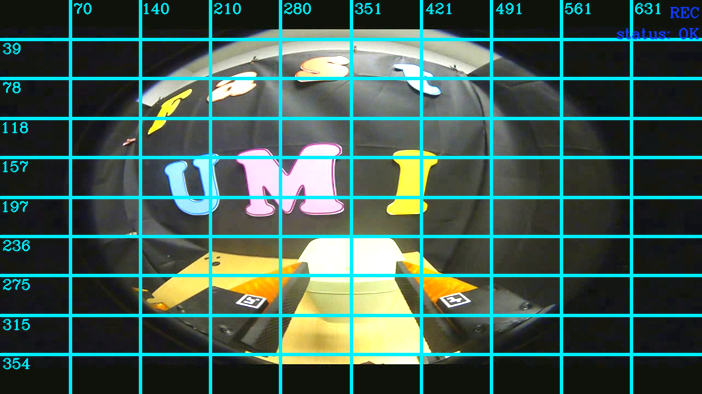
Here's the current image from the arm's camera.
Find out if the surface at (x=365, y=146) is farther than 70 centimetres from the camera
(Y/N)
N.
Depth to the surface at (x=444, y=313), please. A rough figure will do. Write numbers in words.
Six centimetres.
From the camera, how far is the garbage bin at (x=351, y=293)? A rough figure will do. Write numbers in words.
Twenty-eight centimetres.
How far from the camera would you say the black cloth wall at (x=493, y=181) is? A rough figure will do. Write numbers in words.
Fifty-eight centimetres.
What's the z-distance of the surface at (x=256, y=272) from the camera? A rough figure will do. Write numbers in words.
Sixty-six centimetres.
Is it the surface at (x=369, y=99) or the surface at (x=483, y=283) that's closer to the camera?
The surface at (x=369, y=99).
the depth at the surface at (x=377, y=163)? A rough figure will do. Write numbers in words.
Fifty-seven centimetres.
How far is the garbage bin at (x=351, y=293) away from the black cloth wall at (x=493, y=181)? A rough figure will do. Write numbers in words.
Seventy-seven centimetres.
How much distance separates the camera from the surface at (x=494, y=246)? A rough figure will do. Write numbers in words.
Fifty-eight centimetres.
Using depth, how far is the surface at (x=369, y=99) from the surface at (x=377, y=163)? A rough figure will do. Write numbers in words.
Twenty-six centimetres.
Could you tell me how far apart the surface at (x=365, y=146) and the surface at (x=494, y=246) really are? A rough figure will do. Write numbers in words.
Seventy-seven centimetres.
